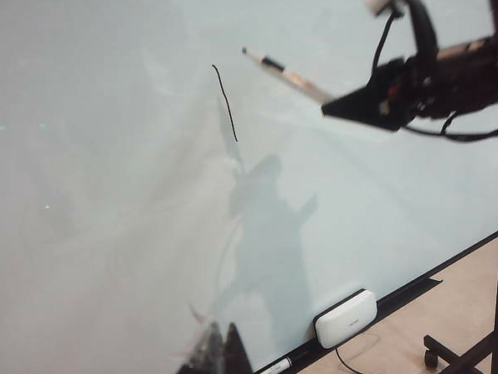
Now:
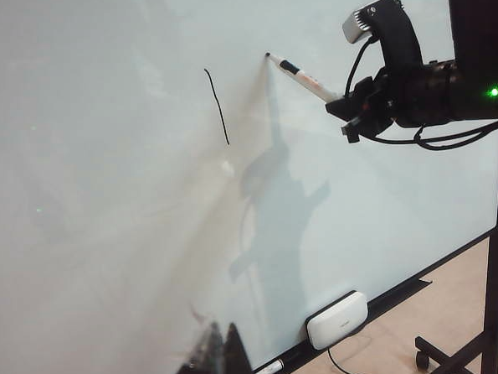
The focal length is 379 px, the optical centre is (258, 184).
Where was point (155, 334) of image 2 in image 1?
[162, 331]
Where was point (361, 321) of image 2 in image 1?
[369, 320]
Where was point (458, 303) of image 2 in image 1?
[468, 303]
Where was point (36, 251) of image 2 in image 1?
[43, 249]
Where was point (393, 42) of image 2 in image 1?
moved
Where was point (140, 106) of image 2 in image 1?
[146, 103]
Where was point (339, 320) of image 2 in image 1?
[347, 319]
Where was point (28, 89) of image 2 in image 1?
[35, 86]
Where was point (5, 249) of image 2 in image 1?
[13, 246]
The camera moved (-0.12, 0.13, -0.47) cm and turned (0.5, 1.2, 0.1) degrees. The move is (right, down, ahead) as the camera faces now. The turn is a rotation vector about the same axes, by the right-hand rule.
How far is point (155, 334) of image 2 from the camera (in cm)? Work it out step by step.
In image 1: (162, 331)
Lens distortion: small
Without the rotation = (162, 331) rotated by (-0.5, -1.2, -0.1) degrees = (153, 336)
Shift in x = 153 − 155 = -2 px, too small to triangulate
Estimated depth ≈ 54.6 cm
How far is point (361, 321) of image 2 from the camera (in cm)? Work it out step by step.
In image 1: (369, 320)
Lens distortion: small
Without the rotation = (369, 320) rotated by (-0.5, -1.2, -0.1) degrees = (361, 323)
Shift in y = 323 − 321 = 2 px, too small to triangulate
Estimated depth ≈ 71.2 cm
